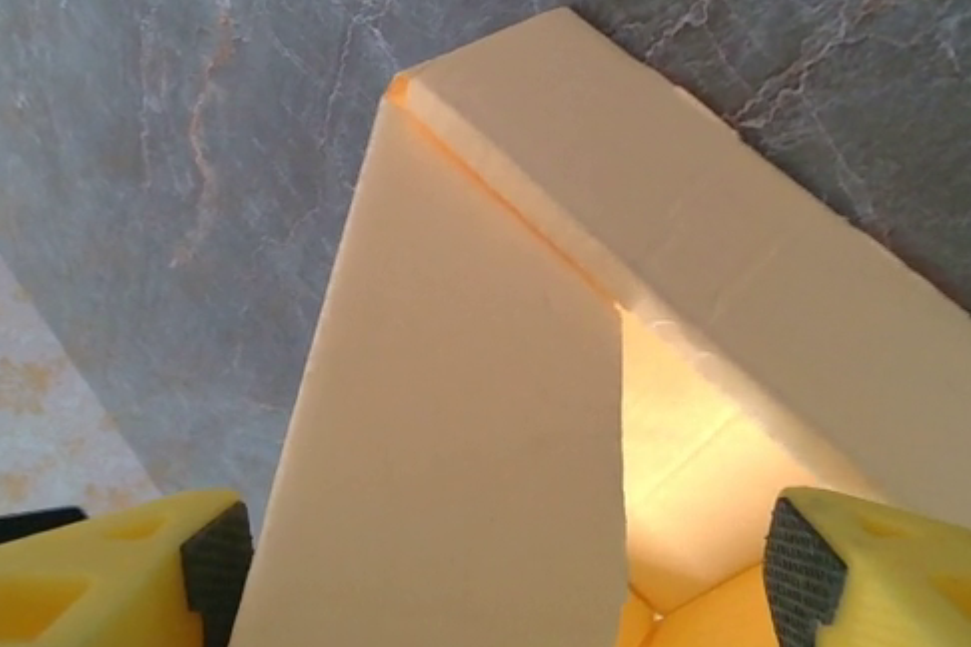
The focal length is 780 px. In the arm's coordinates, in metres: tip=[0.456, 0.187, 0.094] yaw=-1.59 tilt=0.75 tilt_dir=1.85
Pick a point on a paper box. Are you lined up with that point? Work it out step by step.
Paper box: at (600, 334)
Where the gripper would land if lowered vertically: (781, 240)
Error right in the picture ≈ -0.005 m
Error up in the picture ≈ 0.010 m (measured parallel to the ground, though from here the point appears below the landing spot)
Picture right, in the arm's axes = (cos(yaw), sin(yaw)) = (cos(-1.59), sin(-1.59)) = (-0.019, -1.000)
Picture up, in the arm's axes = (-sin(yaw), cos(yaw)) = (1.000, -0.019)
Move = error right · picture right + error up · picture up = -0.005 · (-0.019, -1.000) + 0.010 · (1.000, -0.019) = (0.010, 0.005) m
Target = tip + move = (0.456, 0.187) + (0.010, 0.005) = (0.466, 0.192) m
Distance to move = √(0.010² + 0.005²) = 0.011 m
Lined up (within 0.02 m)? 0.011 < 0.02, so yes
